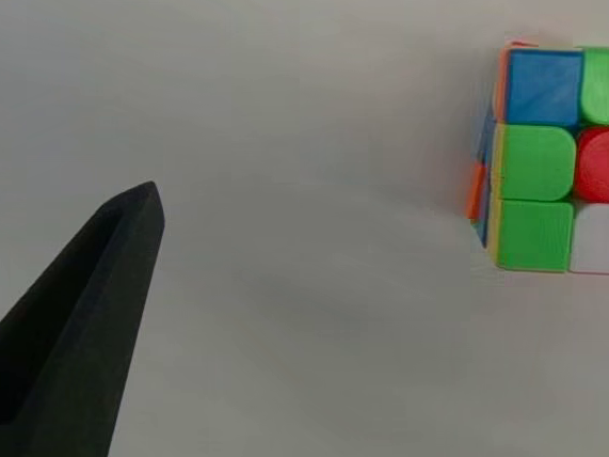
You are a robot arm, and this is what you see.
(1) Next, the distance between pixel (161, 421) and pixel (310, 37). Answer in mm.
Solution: 146
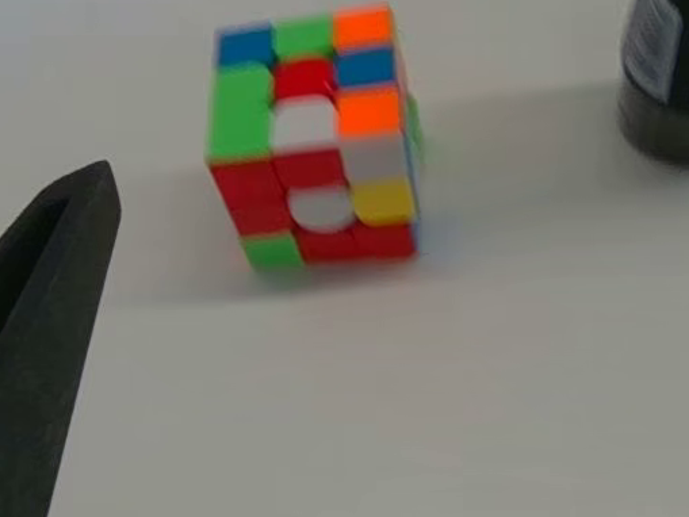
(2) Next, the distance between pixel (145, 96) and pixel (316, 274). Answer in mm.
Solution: 119
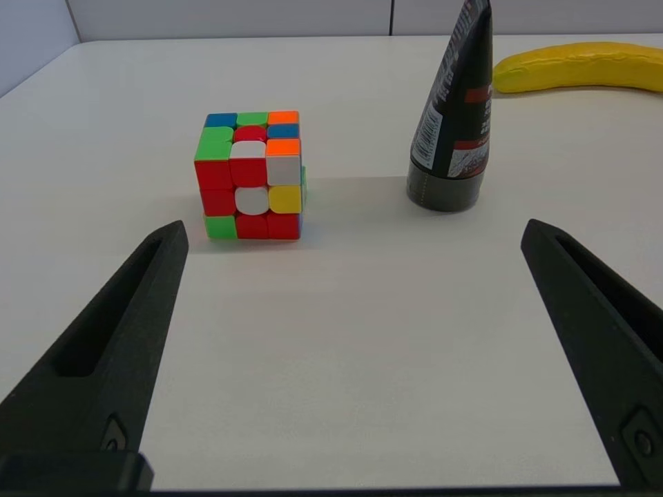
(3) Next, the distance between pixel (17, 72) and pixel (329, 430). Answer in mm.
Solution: 508
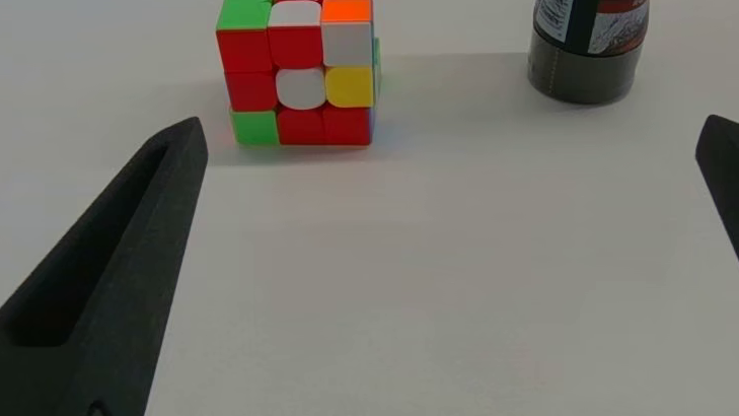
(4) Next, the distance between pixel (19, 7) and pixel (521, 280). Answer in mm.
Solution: 319
